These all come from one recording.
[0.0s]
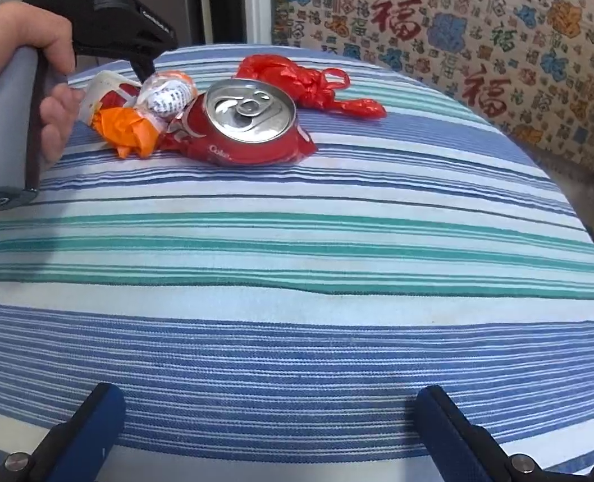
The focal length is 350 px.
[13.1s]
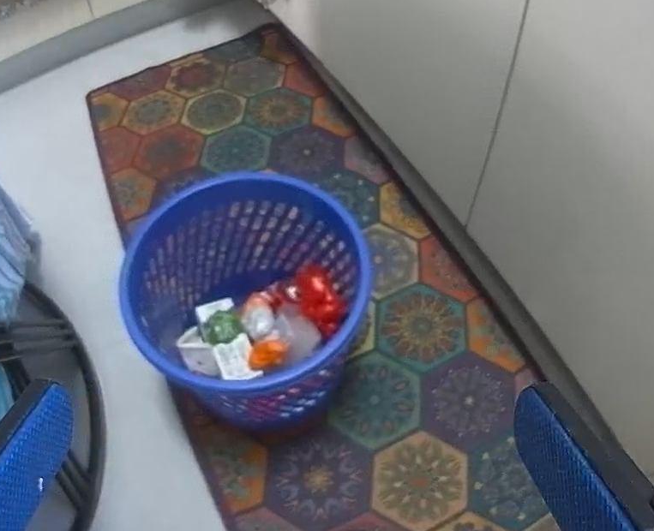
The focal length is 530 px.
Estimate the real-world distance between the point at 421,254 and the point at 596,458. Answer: around 736 mm
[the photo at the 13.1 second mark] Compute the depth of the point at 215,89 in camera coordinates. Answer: around 1010 mm
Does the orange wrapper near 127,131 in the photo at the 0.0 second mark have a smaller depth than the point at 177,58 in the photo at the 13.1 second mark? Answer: yes
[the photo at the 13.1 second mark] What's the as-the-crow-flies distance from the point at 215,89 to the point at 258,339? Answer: around 609 mm
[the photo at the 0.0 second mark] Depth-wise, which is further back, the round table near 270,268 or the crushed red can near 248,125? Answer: the crushed red can
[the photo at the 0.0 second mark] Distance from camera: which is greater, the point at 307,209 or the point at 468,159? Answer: the point at 468,159
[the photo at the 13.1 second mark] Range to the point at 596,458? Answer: around 79 mm
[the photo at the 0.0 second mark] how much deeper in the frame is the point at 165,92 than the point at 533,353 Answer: around 87 mm
